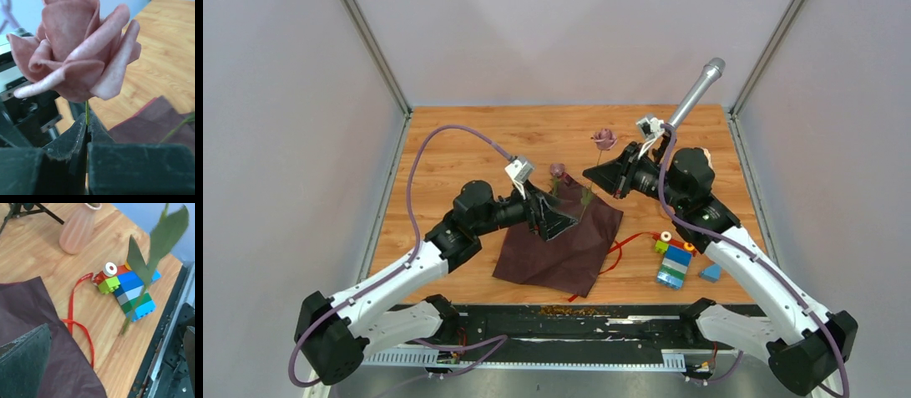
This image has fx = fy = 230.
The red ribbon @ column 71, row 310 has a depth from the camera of 447 mm.
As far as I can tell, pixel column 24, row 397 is 111 mm from the camera.
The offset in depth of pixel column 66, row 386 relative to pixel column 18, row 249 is -110 mm.
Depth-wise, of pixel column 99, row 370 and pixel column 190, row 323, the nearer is pixel column 99, row 370.
